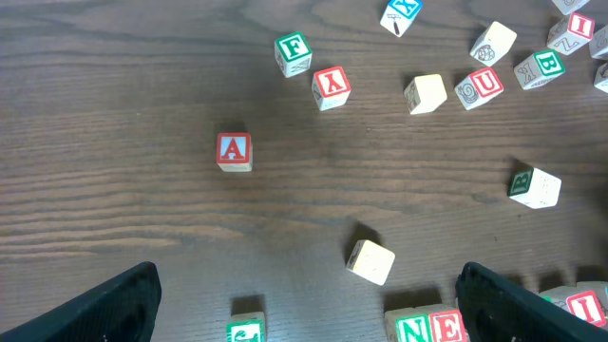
Query: What's the left-right separation from the fingertips to the block at pixel (x=495, y=42)? Use millimeters. Number only. Count right as positive.
Result: 212
Query: What's the left-right separation from the fingertips to the green-lettered cube at pixel (x=535, y=186)? Use millimeters. Number only. Use signs: + is right.
Result: 227
Query: The green-lettered cube at pixel (x=535, y=186): how far in front of the fingers, along the direction the hand points? Use millimeters. Number only.
Result: 195
Query: Does the TCP fall short of the block at pixel (x=495, y=42) after 130mm along its heading?
Result: Yes.
Query: Vertically, in the tool's frame, how far is it from the tool tip's line to the block at pixel (x=495, y=42)? Use millimeters. Number only. Count up as positive.
Result: 52
